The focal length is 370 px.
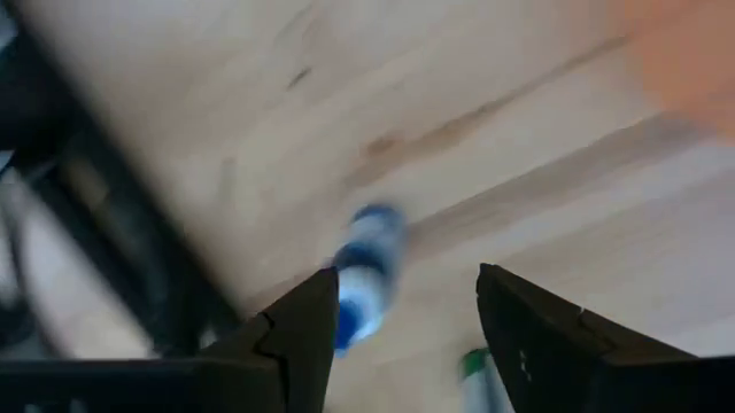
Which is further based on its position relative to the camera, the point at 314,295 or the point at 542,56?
the point at 542,56

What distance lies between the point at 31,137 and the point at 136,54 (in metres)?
0.077

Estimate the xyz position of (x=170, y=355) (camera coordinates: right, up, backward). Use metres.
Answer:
(-0.128, -0.093, -0.236)

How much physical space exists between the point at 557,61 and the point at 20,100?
0.962ft

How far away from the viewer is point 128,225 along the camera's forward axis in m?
0.263

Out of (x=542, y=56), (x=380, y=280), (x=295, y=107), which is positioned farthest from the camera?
(x=295, y=107)

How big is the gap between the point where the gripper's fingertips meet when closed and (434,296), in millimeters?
162

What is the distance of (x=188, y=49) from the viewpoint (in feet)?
0.749

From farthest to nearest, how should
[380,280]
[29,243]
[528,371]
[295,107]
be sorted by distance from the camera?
[29,243] > [295,107] > [380,280] > [528,371]

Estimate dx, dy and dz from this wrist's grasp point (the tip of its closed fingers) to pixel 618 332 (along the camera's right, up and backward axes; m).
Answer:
(0.034, -0.002, 0.045)

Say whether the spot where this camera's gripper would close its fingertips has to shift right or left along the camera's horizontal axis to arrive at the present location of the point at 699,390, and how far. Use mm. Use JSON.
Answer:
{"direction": "right", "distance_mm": 27}

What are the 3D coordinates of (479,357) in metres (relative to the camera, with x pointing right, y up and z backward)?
(0.076, -0.104, -0.260)

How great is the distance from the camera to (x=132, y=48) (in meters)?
0.234

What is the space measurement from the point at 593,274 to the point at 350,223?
0.159 meters

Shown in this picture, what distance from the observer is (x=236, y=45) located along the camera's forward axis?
223 millimetres

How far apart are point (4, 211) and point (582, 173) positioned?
1.401 ft

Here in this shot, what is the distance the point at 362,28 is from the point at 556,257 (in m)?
0.183

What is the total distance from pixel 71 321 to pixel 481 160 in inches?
14.83

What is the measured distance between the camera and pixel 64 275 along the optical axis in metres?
0.309

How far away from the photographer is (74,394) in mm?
36

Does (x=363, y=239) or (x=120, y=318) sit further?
(x=120, y=318)

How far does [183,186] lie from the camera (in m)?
0.265

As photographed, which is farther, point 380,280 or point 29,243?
point 29,243

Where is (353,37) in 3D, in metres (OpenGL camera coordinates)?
(-0.010, 0.098, -0.210)

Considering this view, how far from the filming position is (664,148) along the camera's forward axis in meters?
0.203

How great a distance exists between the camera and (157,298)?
10.32 inches

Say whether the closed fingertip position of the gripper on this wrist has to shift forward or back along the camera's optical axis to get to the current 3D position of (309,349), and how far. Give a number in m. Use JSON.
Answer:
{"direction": "back", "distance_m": 0.036}
